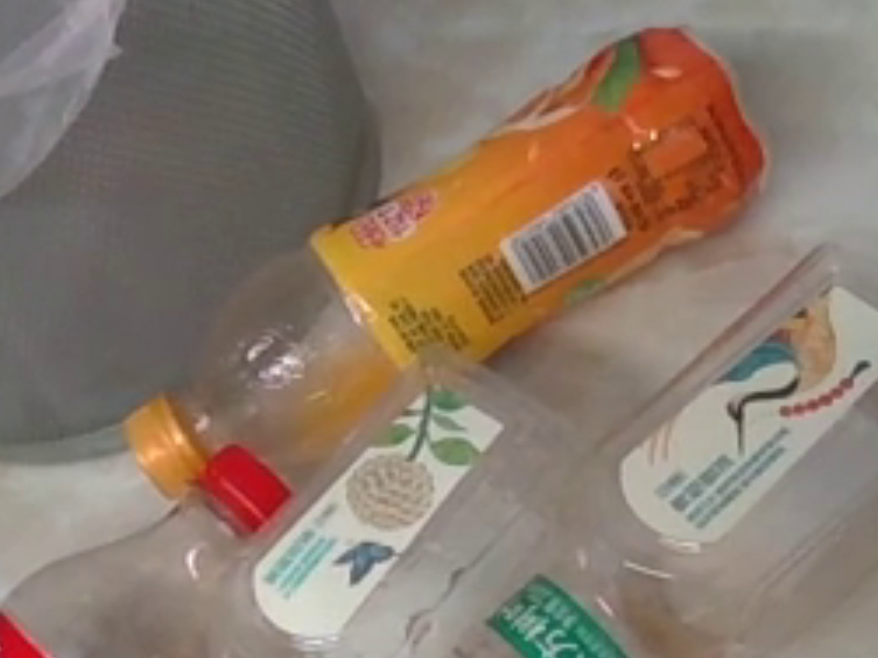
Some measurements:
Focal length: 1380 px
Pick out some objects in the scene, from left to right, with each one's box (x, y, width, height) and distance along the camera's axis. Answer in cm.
1. clear plastic bottle: [126, 28, 640, 469]; 38.6 cm
2. orange label bottle: [311, 28, 455, 336]; 38.6 cm

